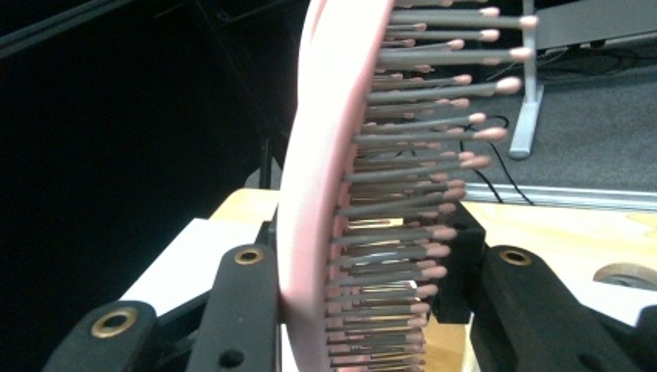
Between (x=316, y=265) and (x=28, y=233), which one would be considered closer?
(x=316, y=265)

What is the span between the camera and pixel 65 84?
0.92 metres

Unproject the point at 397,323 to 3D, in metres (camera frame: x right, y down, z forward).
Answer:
(0.016, 0.032, 0.079)

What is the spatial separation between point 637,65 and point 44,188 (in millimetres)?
2147

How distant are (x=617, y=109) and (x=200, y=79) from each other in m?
1.56

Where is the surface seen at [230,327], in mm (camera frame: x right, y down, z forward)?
(-16, 23, 54)

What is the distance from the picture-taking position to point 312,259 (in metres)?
0.06

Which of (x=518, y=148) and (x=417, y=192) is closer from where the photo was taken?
(x=417, y=192)

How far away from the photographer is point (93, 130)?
3.254ft

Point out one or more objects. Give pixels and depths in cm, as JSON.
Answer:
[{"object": "bristles", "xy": [411, 233], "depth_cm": 7.2}]

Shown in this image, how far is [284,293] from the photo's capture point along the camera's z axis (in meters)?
0.07

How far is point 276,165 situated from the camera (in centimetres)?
159.0

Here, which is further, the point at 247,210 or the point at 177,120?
the point at 177,120

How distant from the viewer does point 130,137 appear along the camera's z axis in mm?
1088

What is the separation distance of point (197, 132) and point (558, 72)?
1622mm

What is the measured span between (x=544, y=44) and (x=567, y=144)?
1.398 ft

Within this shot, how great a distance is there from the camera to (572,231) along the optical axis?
12.51 inches

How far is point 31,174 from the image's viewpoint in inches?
34.49
